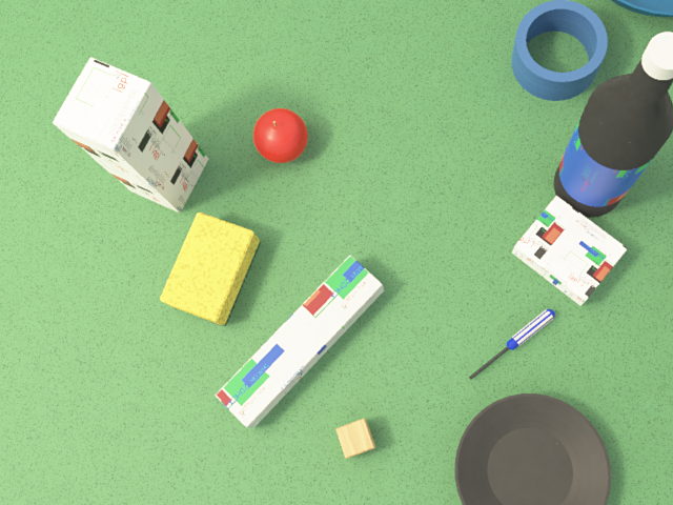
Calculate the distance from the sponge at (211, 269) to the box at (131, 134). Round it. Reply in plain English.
In the real scene, the sponge at (211, 269) and the box at (131, 134) are separated by 7 inches, point to point.
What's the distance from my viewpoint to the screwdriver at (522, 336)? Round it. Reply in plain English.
Seen from the camera, the screwdriver at (522, 336) lies at a depth of 32 inches.
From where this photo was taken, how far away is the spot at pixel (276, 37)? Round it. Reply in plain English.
The depth of the spot at pixel (276, 37) is 37 inches.
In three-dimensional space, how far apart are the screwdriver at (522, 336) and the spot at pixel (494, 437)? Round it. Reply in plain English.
The segment joining the screwdriver at (522, 336) and the spot at pixel (494, 437) has a length of 4 inches.
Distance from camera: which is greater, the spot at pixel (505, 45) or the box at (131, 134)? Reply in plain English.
Of the two, the spot at pixel (505, 45) and the box at (131, 134), the farther is the spot at pixel (505, 45).
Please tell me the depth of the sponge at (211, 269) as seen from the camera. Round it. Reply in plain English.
The sponge at (211, 269) has a depth from the camera of 33 inches.
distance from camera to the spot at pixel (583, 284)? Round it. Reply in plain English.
The depth of the spot at pixel (583, 284) is 32 inches.
